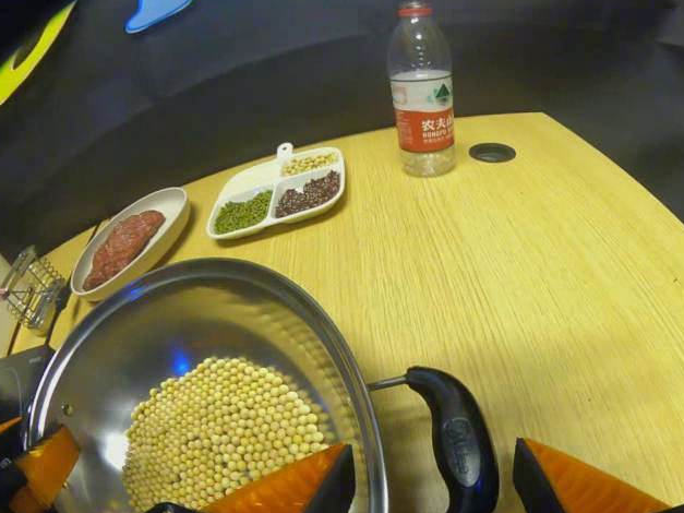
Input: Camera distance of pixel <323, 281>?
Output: 276 mm
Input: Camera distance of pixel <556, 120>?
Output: 445 mm
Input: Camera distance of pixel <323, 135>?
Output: 501 mm
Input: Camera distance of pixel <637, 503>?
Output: 49 mm
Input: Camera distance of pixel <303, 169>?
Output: 416 mm
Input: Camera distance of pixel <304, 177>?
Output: 396 mm
